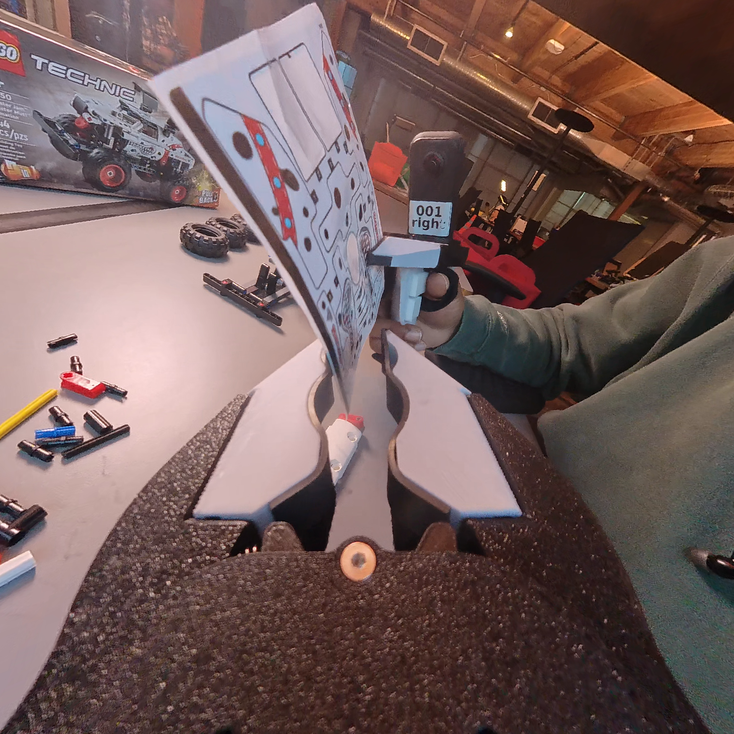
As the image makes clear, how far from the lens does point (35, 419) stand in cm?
17.2

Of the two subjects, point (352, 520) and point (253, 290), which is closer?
point (352, 520)

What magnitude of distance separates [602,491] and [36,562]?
0.359 metres

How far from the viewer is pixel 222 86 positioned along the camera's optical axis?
0.062 meters

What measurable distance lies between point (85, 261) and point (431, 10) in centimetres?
674.3

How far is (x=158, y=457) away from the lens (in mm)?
184

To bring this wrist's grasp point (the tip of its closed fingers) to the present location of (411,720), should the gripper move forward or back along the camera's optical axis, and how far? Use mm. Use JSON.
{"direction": "back", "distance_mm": 115}

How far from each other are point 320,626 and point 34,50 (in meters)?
0.532

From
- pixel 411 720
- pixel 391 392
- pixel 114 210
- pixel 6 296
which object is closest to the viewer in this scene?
pixel 411 720

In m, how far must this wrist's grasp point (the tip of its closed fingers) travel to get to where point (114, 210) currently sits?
0.439

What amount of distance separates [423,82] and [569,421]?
6644 millimetres

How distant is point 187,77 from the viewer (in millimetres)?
54

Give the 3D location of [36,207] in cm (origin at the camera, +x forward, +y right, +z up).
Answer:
(32.6, -35.0, 16.9)

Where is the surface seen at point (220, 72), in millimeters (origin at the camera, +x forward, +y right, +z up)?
(62, -29, 59)

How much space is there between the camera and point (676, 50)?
2.680m

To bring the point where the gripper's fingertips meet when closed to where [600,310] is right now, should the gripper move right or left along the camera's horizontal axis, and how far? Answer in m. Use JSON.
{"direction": "right", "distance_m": 0.295}

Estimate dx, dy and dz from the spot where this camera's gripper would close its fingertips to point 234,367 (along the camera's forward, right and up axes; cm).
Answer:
(11.2, -11.4, -1.5)

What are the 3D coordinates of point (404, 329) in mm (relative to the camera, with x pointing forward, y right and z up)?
(276, 33, 33)

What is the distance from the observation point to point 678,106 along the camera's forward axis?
4235 millimetres

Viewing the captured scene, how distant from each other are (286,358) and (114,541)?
0.814ft

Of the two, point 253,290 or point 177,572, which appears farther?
point 253,290

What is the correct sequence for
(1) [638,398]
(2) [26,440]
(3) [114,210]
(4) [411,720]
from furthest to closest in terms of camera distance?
1. (3) [114,210]
2. (1) [638,398]
3. (2) [26,440]
4. (4) [411,720]

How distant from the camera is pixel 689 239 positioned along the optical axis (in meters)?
4.991

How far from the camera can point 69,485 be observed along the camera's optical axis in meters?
0.156

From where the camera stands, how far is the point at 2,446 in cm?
15.7

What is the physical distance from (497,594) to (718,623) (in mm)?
243

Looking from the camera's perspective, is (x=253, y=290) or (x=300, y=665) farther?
(x=253, y=290)
